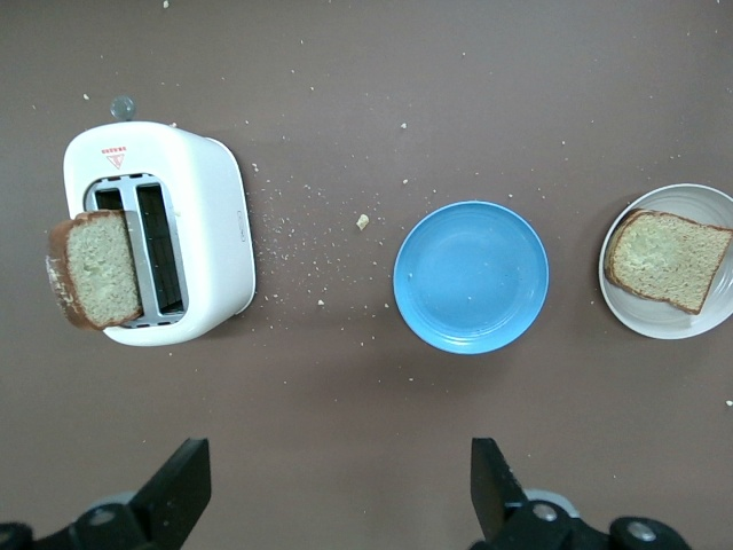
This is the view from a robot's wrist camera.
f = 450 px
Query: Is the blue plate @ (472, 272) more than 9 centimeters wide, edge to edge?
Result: Yes
